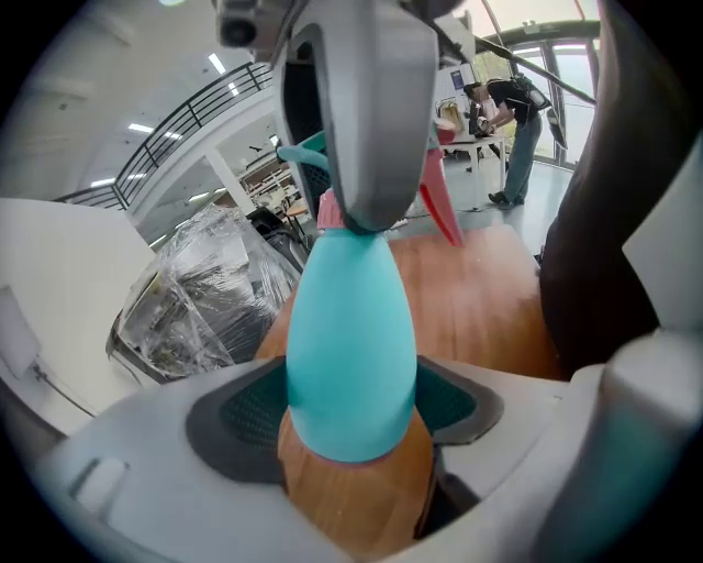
Query: Please identify which of the spray bottle near <352, 364> and point <473, 316> is nearest the camera.
Result: The spray bottle near <352, 364>.
Query: Looking at this photo, would you say point <269, 343> is nearer to the camera than point <389, 263>? True or false?
Result: False.
Query: How far do you reckon the spray bottle near <352, 364> is from point <503, 322>?
Result: Around 271 mm.
Query: Who's closer to the camera, point <230, 272> or point <300, 261>?
Result: Point <230, 272>.
Query: What is the depth value of point <503, 322>?
Result: Around 195 mm.
